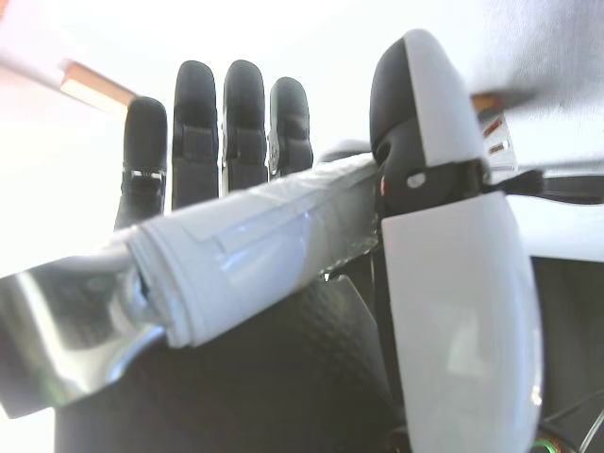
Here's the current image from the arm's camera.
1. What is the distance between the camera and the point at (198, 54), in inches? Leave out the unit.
7.1
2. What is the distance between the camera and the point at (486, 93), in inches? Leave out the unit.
6.3
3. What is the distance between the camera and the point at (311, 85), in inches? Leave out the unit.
7.4
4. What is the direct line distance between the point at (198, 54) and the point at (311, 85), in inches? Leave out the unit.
2.9
